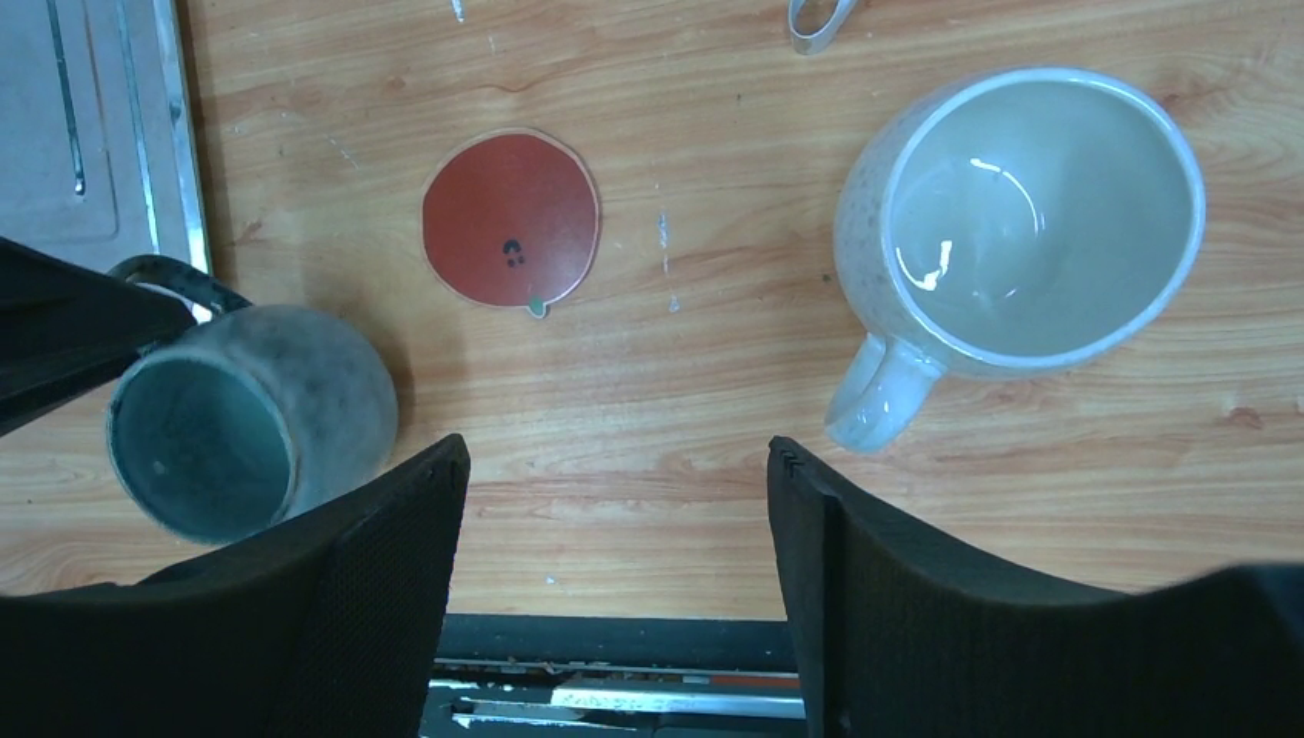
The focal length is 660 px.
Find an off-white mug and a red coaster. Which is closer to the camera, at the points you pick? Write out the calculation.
Off-white mug: pixel (1020, 229), depth ≈ 24.8 cm
Red coaster: pixel (509, 208), depth ≈ 29.9 cm
Compare the depths: 24.8 < 29.9
Answer: off-white mug
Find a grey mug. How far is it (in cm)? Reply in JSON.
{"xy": [256, 429], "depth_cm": 28.5}
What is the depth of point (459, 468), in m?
0.138
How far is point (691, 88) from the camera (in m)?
0.274
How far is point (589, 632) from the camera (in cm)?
32.8
